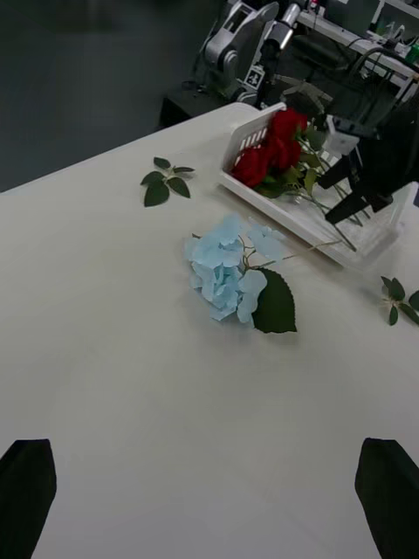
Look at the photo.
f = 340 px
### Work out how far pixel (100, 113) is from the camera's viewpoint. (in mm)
About 2260mm from the camera.

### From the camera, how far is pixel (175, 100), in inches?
87.7in.

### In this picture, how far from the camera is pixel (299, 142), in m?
Estimated at 0.723m.

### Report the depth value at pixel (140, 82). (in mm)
Estimated at 2711mm.

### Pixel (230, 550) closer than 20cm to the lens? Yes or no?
No

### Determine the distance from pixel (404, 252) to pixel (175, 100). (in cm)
Straight line: 195.1cm.

